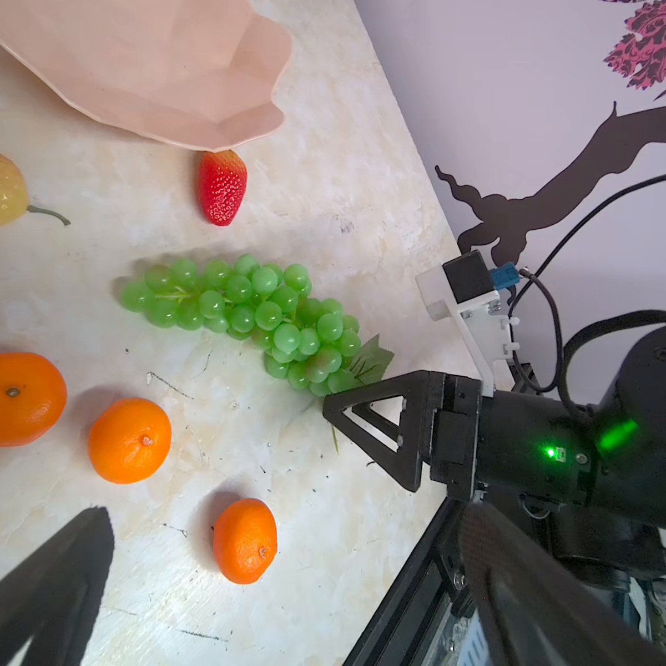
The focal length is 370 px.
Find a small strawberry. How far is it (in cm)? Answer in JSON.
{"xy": [224, 174], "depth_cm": 28.7}
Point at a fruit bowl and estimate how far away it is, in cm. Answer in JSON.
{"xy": [172, 70], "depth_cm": 32.0}
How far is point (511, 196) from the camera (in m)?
0.596
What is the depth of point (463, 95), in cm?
60.1
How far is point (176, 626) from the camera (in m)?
0.210
